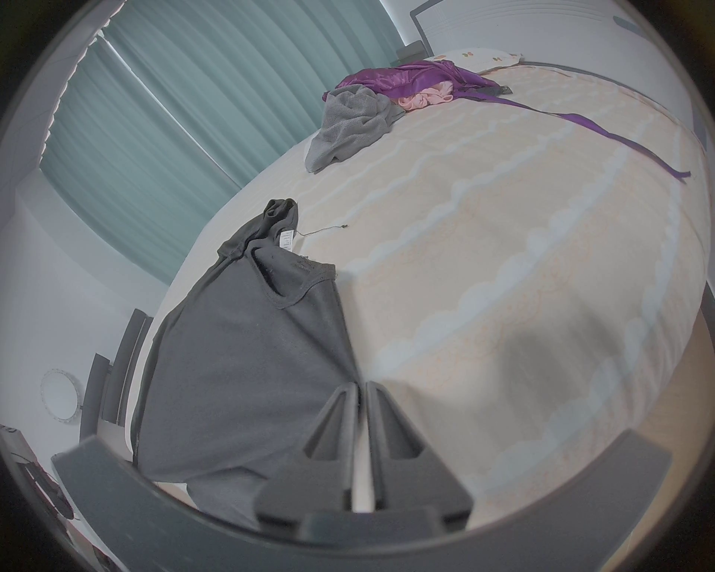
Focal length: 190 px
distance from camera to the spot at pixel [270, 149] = 46.8 in.
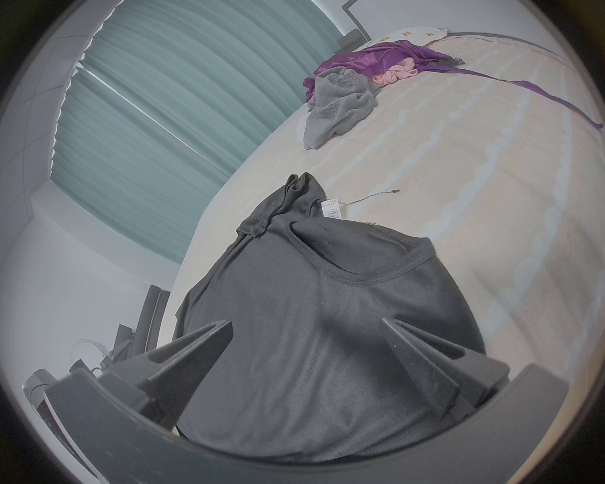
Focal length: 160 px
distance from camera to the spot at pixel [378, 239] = 5.4 in.
